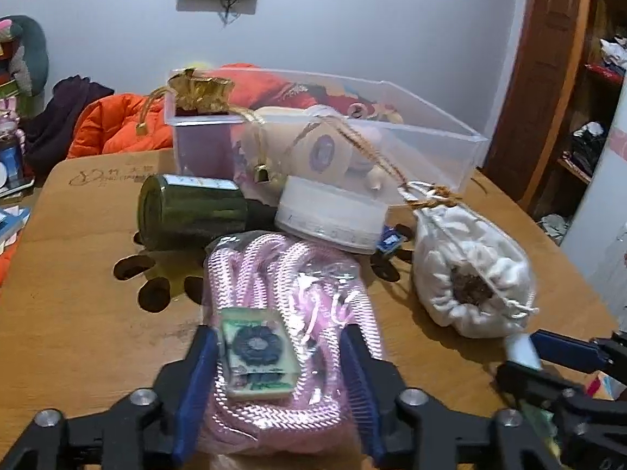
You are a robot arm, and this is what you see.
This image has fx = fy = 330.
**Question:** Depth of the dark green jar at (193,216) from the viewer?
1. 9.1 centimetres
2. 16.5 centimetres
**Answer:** 2. 16.5 centimetres

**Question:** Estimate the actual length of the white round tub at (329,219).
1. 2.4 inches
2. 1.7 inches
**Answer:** 1. 2.4 inches

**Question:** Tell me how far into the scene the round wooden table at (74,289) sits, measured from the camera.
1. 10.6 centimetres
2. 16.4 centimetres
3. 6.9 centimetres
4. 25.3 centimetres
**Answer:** 2. 16.4 centimetres

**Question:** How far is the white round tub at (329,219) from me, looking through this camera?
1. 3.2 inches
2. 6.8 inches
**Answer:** 2. 6.8 inches

